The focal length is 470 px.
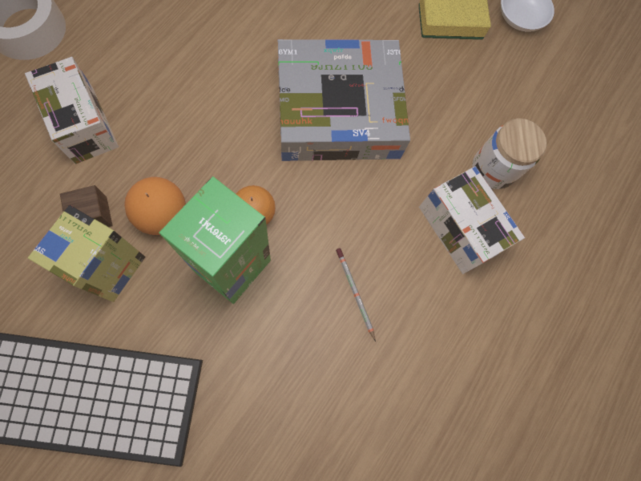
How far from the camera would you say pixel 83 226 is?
0.536m

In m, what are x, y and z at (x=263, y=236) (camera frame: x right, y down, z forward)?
(-0.065, -0.005, 0.530)

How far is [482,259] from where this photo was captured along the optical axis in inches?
24.26

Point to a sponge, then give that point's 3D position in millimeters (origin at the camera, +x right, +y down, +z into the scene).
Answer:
[454, 18], at (220, -364, 770)

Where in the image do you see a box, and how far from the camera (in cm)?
(220, 239), 47.3 cm

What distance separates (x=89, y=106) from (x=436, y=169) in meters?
0.508

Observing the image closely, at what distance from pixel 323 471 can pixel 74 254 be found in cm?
40.4

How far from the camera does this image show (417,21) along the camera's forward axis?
31.66 inches

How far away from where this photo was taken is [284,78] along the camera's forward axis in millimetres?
684

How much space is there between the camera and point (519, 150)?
639mm

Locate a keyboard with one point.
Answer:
(96, 399)

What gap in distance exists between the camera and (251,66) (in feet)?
2.482

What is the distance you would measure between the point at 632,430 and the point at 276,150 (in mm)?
642

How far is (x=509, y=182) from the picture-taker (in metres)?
0.698

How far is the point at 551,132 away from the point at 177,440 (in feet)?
2.367

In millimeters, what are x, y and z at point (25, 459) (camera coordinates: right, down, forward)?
(-366, 272, 582)

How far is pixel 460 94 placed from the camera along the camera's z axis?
0.771m

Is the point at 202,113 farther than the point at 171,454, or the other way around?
the point at 202,113

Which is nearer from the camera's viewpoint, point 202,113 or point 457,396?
point 457,396

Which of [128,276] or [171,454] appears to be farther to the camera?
[128,276]
